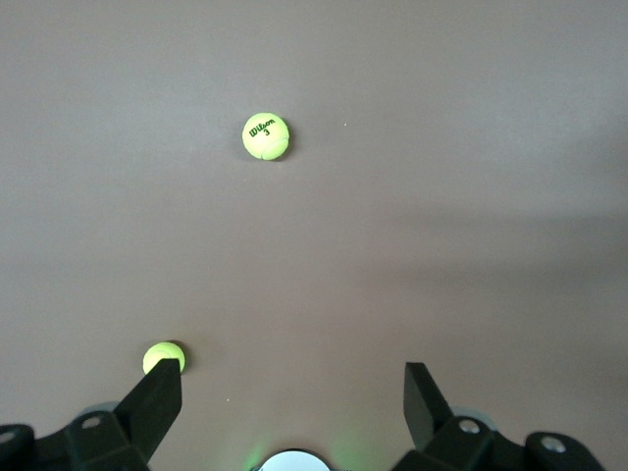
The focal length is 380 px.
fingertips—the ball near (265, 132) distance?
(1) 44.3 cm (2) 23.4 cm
(1)
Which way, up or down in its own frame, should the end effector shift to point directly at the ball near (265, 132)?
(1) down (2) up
(2)
